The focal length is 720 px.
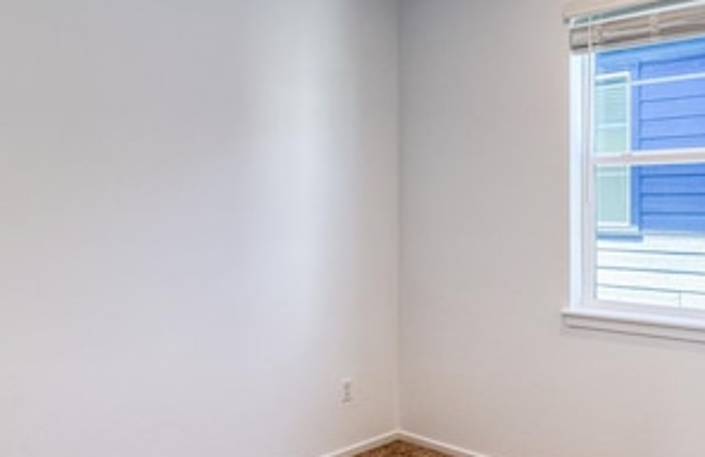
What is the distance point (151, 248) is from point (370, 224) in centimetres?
122

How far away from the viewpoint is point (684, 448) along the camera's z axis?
2.71 meters

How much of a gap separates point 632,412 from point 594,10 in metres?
1.73

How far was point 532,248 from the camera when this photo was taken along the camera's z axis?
3296 millimetres

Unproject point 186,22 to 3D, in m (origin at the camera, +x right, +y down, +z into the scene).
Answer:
(-0.66, -0.84, 3.14)

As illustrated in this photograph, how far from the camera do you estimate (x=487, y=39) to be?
346 cm

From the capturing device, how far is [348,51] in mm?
3736

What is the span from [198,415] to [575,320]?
1686mm

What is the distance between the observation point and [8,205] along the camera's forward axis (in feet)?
8.83

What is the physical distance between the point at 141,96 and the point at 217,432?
1.44m

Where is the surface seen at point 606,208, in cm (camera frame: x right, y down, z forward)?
(115, -9, 311)

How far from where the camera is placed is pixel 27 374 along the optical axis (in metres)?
2.73

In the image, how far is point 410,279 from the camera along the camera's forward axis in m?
3.90

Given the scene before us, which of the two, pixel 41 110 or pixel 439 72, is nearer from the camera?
pixel 41 110

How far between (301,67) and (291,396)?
1.57 meters

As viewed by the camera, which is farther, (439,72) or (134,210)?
(439,72)

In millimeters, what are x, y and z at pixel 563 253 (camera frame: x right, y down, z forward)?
(964, 115, 3169)

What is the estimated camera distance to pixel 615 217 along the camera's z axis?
3078mm

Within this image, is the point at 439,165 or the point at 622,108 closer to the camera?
the point at 622,108

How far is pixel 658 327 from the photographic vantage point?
2799 millimetres

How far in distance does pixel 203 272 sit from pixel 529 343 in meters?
1.51
